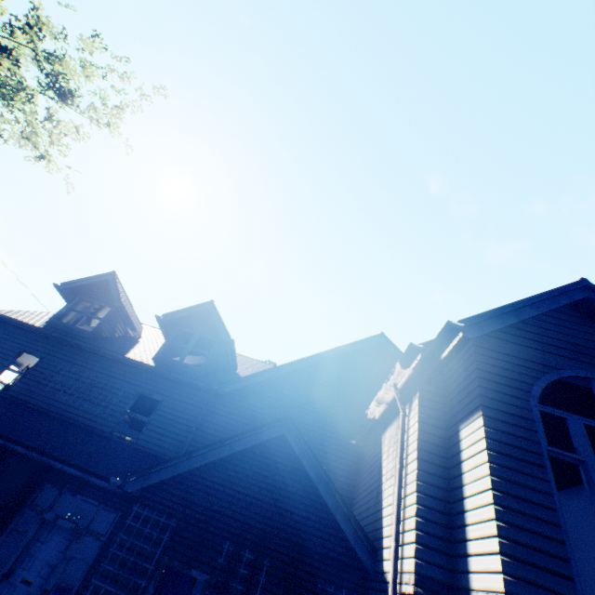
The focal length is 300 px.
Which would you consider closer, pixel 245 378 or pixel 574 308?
pixel 574 308

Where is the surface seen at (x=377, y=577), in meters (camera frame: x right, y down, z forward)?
(1.44, 5.01, 5.32)

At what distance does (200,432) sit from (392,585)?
7.08m

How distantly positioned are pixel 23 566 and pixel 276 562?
22.1 ft

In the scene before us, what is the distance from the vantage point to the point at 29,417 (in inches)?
364

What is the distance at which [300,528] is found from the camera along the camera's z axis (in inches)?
249

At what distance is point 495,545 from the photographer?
3.49 meters

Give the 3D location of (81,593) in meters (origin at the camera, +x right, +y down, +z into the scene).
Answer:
(-5.18, 7.09, 7.12)

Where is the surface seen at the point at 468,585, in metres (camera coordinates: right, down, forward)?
(2.16, 3.65, 3.77)

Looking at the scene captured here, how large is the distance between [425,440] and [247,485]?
4091mm

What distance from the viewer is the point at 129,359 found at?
428 inches

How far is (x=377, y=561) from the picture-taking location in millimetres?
5543

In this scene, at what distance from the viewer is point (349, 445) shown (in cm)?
989

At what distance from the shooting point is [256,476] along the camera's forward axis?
22.6ft

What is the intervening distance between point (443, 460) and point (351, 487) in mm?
5040

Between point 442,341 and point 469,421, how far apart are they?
1.32m

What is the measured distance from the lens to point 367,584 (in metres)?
5.73

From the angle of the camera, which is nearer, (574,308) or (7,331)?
(574,308)

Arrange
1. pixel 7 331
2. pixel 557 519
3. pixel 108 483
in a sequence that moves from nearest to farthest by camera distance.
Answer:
pixel 557 519 < pixel 108 483 < pixel 7 331

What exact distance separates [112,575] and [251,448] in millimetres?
3278

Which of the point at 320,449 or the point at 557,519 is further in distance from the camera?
the point at 320,449

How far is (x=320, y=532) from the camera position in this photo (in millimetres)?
6305

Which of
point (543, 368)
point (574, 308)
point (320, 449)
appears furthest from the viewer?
point (320, 449)
